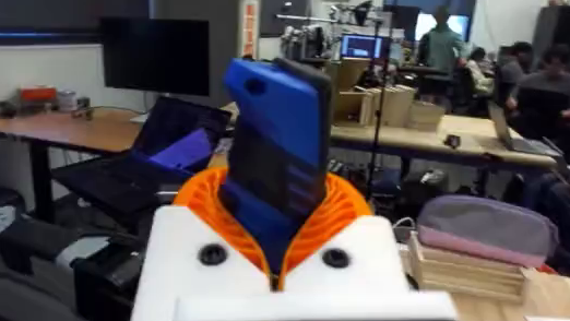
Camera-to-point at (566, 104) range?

I'd estimate 3.77 meters.

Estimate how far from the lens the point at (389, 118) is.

Looks like 2.42 meters.

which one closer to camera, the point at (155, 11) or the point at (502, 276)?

It's the point at (502, 276).

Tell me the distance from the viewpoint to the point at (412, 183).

About 2.81 meters from the camera.

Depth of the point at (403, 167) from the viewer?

About 3.17 meters.

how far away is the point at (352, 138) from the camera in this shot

Around 2.19 meters.

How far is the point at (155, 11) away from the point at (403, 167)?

approx 2.37 meters

